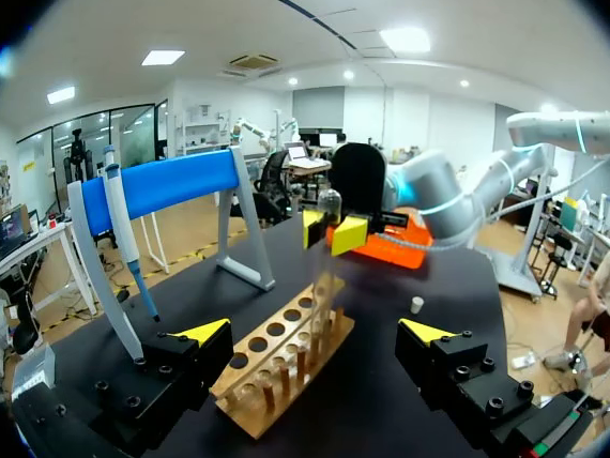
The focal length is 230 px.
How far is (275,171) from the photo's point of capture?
1.830 metres

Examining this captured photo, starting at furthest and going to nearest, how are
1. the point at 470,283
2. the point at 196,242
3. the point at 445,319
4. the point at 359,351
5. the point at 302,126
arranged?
1. the point at 302,126
2. the point at 196,242
3. the point at 470,283
4. the point at 445,319
5. the point at 359,351

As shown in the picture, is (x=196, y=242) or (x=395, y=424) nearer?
(x=395, y=424)

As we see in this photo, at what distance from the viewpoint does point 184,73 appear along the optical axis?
3.166 metres

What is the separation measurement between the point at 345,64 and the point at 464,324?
4.373 meters

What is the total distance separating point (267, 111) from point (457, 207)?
603.1 centimetres

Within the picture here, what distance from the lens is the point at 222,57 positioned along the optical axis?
110.46 inches

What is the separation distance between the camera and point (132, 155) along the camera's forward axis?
411.1 cm

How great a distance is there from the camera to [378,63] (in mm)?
3007

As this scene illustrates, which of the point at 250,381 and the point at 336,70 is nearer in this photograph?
the point at 250,381

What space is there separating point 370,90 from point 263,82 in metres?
2.581

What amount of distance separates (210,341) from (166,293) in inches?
16.40

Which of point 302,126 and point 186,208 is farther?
point 302,126

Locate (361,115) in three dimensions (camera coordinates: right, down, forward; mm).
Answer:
(1354, -2830, 4992)

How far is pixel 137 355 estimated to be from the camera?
0.697 feet

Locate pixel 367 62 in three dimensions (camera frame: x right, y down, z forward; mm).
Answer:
(1033, -2885, 3032)

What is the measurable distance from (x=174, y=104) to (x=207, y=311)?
4.765 meters

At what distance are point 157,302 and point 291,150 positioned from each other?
7.174 ft

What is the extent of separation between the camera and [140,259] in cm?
191.4

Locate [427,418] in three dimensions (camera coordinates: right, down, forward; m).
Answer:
(0.153, 0.239, 0.179)

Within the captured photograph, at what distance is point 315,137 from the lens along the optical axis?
5.844m

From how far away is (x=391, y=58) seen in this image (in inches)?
109.57

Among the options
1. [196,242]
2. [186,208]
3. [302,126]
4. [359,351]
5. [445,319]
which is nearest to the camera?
[359,351]
